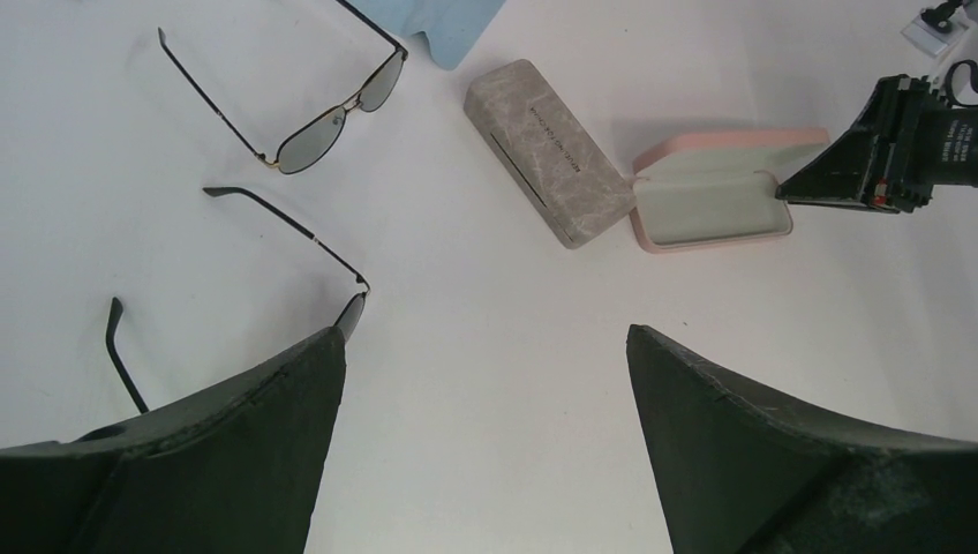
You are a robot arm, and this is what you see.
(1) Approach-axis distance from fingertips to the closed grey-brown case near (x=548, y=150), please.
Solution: Roughly 250 mm
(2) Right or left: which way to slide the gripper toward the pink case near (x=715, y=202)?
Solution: Right
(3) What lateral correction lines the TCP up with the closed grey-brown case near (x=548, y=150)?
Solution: Right by 48 mm
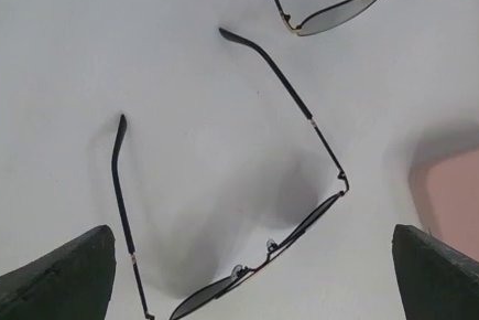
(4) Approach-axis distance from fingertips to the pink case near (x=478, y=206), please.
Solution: Roughly 106 mm
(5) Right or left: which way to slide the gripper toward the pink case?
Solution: Right
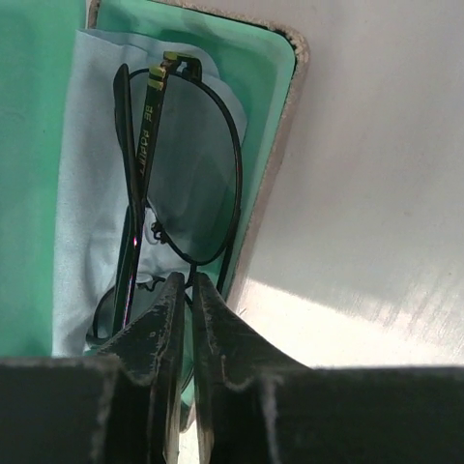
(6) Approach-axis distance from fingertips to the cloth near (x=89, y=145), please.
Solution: Roughly 30 mm
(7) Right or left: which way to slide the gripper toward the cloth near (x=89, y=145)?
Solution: Left
